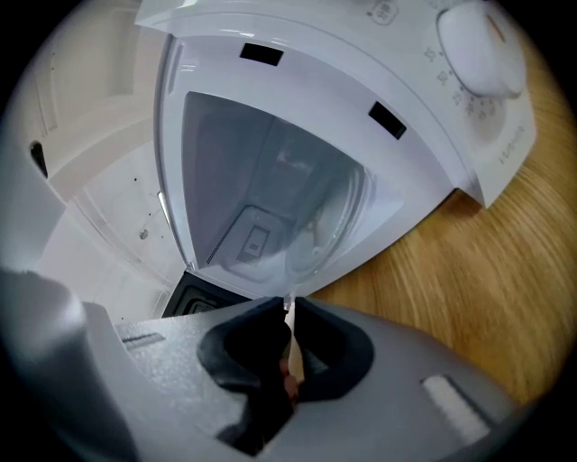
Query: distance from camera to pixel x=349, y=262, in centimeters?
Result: Depth: 15.7 centimeters.
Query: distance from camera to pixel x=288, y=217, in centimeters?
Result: 48.7 centimeters from the camera.
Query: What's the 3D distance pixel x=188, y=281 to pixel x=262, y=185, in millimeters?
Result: Looks like 328 millimeters.
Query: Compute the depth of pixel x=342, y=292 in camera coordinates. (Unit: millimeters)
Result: It's roughly 191 millimeters from the lens.
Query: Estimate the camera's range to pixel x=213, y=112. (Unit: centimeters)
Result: I'd say 9.4 centimeters.
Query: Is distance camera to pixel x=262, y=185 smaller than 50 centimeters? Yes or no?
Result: Yes.
